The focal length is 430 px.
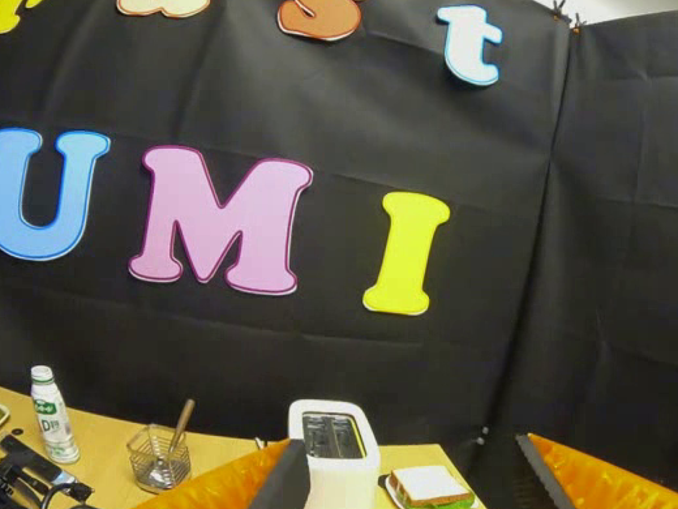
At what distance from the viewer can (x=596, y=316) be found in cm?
89.1

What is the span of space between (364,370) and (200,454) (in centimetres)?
45.1

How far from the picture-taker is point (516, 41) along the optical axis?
1057 millimetres

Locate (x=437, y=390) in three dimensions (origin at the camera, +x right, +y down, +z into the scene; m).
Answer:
(0.245, 0.402, 1.012)

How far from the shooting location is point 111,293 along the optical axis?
2.804ft

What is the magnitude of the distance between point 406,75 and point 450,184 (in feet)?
1.131

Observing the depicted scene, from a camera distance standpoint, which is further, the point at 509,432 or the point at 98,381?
the point at 509,432

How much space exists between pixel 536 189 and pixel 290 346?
0.811 metres

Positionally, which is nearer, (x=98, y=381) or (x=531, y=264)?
(x=98, y=381)

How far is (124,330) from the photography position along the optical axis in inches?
33.99

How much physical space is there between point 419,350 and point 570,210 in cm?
60.3

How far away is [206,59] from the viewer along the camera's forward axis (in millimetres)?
865

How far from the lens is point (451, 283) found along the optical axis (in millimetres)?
1012

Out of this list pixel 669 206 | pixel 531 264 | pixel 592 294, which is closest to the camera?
pixel 669 206

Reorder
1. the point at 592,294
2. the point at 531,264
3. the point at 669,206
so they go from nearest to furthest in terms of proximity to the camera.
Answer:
the point at 669,206, the point at 592,294, the point at 531,264

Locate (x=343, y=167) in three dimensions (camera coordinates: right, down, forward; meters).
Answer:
(0.007, -0.225, 0.947)

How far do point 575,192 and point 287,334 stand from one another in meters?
0.874

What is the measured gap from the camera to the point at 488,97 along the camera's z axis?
40.54 inches

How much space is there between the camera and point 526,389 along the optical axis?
3.227 feet

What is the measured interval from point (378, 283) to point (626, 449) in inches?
30.04

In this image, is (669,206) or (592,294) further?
(592,294)

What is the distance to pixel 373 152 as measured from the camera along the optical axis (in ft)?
3.153

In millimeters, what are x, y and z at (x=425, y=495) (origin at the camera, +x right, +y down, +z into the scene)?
(115, 418, 533)
